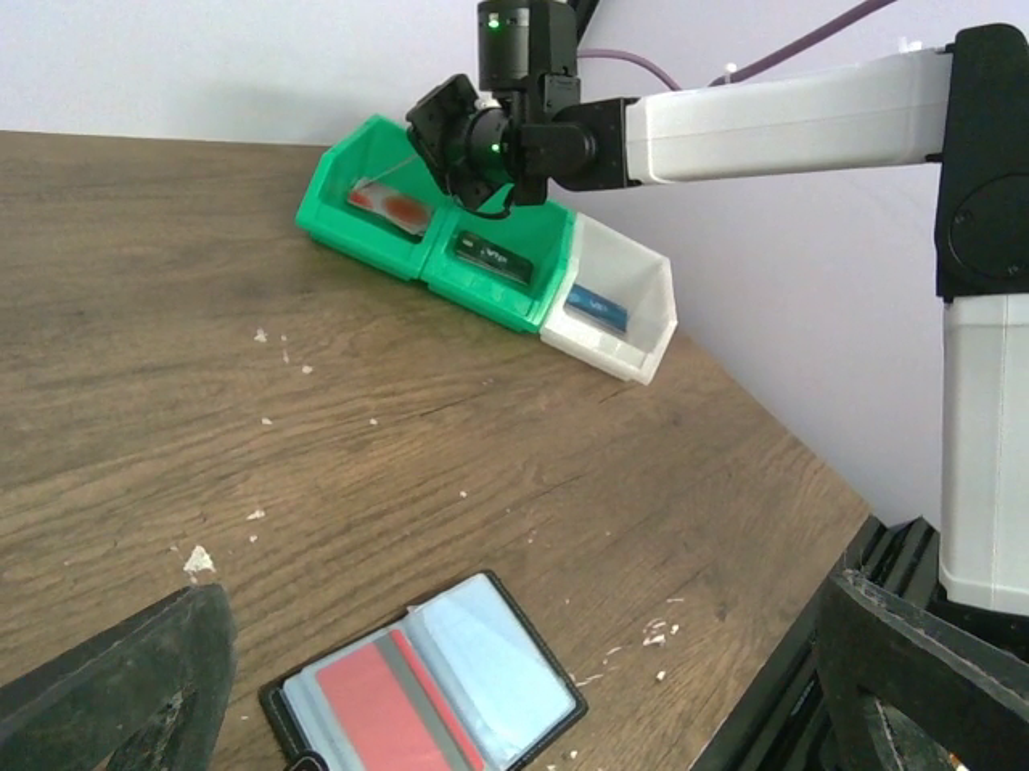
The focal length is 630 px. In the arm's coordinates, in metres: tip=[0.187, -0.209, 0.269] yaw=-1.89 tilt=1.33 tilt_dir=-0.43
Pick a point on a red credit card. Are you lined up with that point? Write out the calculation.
Red credit card: pixel (397, 722)
Where the gripper would land, going straight down: below the image
Error right in the image ≈ 0.041 m
Error up in the image ≈ 0.084 m
Image right, in the arm's axes = (cos(yaw), sin(yaw)) = (cos(-1.89), sin(-1.89)) = (-0.314, -0.949)
Image up, in the arm's axes = (-sin(yaw), cos(yaw)) = (0.949, -0.314)
Move = error right * image right + error up * image up = 0.041 * (-0.314, -0.949) + 0.084 * (0.949, -0.314) = (0.067, -0.065) m
Target = tip + move = (0.187, -0.209) + (0.067, -0.065) = (0.254, -0.274) m
Distance to move = sqrt(0.067^2 + (-0.065)^2) = 0.093 m
Lined up (within 0.02 m)? 0.093 >= 0.02, so no
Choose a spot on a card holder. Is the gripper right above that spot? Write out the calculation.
Card holder: pixel (455, 686)
Where the gripper would land, going straight down: below the image
Error right in the image ≈ 0.070 m
Error up in the image ≈ 0.108 m
Image right, in the arm's axes = (cos(yaw), sin(yaw)) = (cos(-1.89), sin(-1.89)) = (-0.314, -0.949)
Image up, in the arm's axes = (-sin(yaw), cos(yaw)) = (0.949, -0.314)
Move = error right * image right + error up * image up = 0.070 * (-0.314, -0.949) + 0.108 * (0.949, -0.314) = (0.081, -0.100) m
Target = tip + move = (0.187, -0.209) + (0.081, -0.100) = (0.268, -0.309) m
Distance to move = sqrt(0.081^2 + (-0.100)^2) = 0.129 m
Lined up (within 0.02 m)? 0.129 >= 0.02, so no
